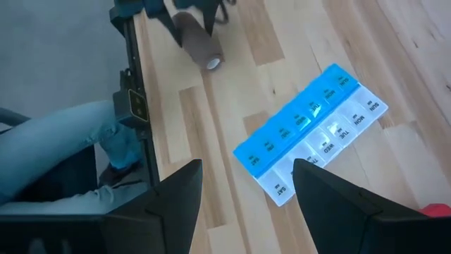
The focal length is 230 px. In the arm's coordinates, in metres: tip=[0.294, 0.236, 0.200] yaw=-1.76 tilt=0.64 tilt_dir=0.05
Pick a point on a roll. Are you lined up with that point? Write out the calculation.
Roll: pixel (199, 46)
Where the gripper would land if lowered straight down: (259, 180)
Gap right in the image ≈ -0.085 m
Gap up in the image ≈ 0.202 m
Image right, in the arm's axes = (cos(yaw), sin(yaw)) = (cos(-1.76), sin(-1.76)) = (-0.188, -0.982)
Image up, in the arm's axes = (-sin(yaw), cos(yaw)) = (0.982, -0.188)
Move = gap right × image right + gap up × image up = -0.085 × (-0.188, -0.982) + 0.202 × (0.982, -0.188) = (0.214, 0.045) m
New position = tip + move = (0.294, 0.236) + (0.214, 0.045) = (0.508, 0.281) m
Distance to move = √(0.214² + 0.045²) = 0.219 m
Lined up (within 0.02 m)? 0.219 ≥ 0.02, so no
